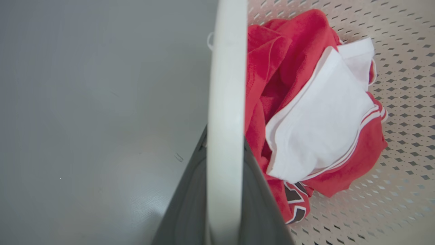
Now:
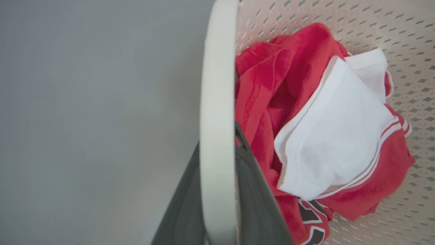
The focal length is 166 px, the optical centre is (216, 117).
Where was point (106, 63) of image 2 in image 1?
out of view
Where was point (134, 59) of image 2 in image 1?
out of view
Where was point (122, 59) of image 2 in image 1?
out of view
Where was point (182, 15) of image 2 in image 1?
out of view
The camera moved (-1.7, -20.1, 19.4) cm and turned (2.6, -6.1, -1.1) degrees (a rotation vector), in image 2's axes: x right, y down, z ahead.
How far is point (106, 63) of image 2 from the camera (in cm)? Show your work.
Same point in image 1: out of view, so can't triangulate
Depth ≈ 20.1 cm
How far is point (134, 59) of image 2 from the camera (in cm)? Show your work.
Same point in image 1: out of view, so can't triangulate
Depth ≈ 20.4 cm
